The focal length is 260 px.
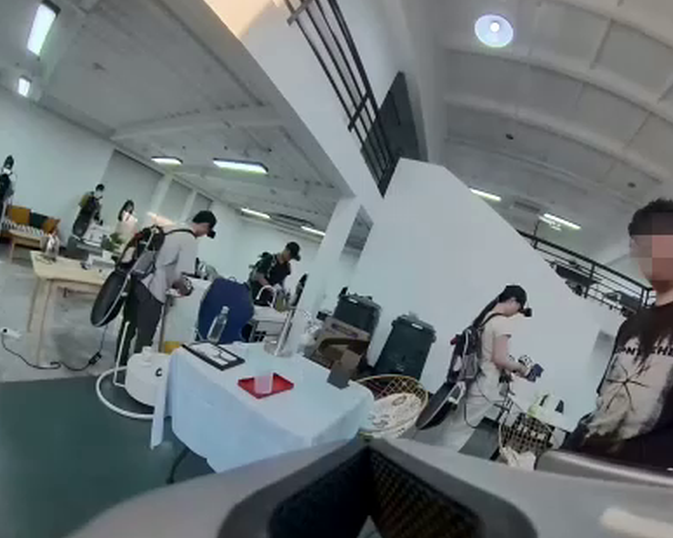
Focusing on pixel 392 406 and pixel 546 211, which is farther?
pixel 546 211

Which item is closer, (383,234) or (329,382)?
(329,382)

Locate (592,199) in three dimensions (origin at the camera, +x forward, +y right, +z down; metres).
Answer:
(4.727, 6.122, -1.961)

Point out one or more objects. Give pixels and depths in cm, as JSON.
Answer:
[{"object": "tray", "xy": [282, 383], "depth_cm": 89.3}]

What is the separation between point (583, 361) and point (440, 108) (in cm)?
552.2

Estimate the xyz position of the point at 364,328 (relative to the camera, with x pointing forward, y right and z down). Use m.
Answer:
(3.320, 0.357, 0.766)

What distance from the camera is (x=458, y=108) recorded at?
16.150ft

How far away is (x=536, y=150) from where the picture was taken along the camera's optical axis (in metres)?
4.695

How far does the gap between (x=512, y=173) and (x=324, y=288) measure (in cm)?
577.3

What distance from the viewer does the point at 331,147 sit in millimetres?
2716

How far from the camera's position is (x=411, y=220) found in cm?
399.7

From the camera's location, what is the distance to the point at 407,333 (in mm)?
3064

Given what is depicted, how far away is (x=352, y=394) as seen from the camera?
3.385ft

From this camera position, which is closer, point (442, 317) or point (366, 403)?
point (366, 403)

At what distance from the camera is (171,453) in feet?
3.251

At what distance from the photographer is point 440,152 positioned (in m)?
6.221

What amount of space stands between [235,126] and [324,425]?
10.391ft

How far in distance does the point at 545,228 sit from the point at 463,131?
3361 millimetres
